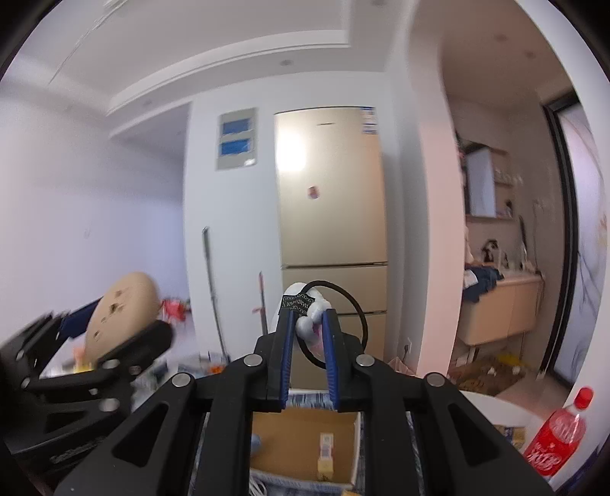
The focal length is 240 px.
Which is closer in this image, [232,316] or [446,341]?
[446,341]

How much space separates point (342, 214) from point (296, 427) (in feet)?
3.00

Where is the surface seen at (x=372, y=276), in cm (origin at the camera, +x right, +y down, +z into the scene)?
(33.4, 10.7, 110.7)

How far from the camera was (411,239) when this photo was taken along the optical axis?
1.43m

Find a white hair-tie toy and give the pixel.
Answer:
[309,316]

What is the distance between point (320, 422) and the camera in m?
0.40

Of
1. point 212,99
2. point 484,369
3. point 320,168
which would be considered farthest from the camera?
point 212,99

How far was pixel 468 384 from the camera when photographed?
48.04 inches

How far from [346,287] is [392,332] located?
2.747 feet

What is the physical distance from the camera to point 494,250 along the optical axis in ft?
4.39

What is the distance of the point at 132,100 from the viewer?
1.40 m

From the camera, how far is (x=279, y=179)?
1117 mm

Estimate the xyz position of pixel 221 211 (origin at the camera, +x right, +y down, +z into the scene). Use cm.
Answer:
(-63.5, -33.4, 170.3)

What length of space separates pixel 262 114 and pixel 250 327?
1700 mm

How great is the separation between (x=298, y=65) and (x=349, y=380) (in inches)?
81.48

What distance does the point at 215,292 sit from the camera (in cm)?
177.3

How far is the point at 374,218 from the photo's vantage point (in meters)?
1.08

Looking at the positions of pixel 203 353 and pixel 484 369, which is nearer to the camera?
pixel 484 369
